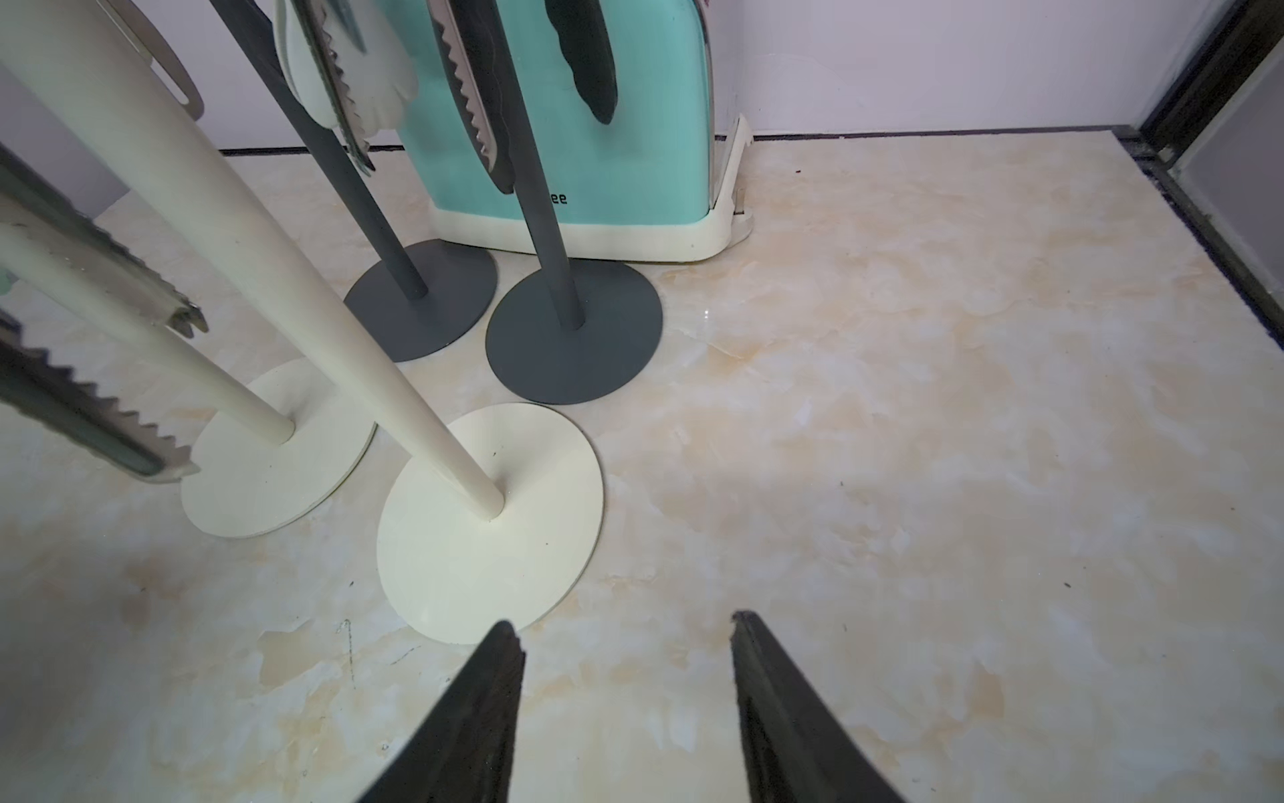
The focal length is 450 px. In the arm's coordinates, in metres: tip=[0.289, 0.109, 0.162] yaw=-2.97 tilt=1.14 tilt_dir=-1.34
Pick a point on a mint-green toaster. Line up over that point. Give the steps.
Mint-green toaster: pixel (639, 174)
Going straight down, the gripper lands at: (671, 715)
Gap right in the image ≈ 0.000 m
Gap up in the image ≈ 0.285 m
Image right, in the arm's axes = (cos(yaw), sin(yaw)) = (cos(-2.97), sin(-2.97)) = (-0.985, -0.171)
Image up, in the arm's axes = (-sin(yaw), cos(yaw)) = (0.171, -0.985)
Move = gap right × image right + gap up × image up = 0.000 × (-0.985, -0.171) + 0.285 × (0.171, -0.985) = (0.049, -0.281) m
Goal = tip + move = (0.289, 0.109) + (0.049, -0.281) = (0.338, -0.172) m
Length of the move = √(0.049² + (-0.281)²) = 0.285 m
Lined up before moving (within 0.02 m)? 0.285 ≥ 0.02, so no
